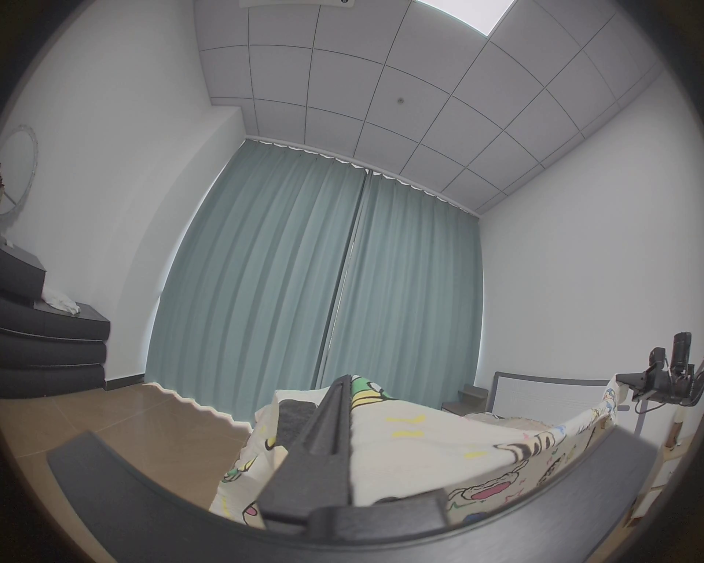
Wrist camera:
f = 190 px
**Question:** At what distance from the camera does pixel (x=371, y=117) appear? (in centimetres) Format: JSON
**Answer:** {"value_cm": 149.2}

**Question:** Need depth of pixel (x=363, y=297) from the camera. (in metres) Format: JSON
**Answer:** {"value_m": 1.698}

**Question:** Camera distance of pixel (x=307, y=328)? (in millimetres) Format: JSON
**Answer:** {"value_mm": 1528}

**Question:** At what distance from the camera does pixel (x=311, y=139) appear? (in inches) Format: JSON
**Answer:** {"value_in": 73.3}

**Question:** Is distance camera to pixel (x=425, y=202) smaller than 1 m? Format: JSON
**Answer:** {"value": false}

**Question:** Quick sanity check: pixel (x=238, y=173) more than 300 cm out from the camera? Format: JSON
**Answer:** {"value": false}

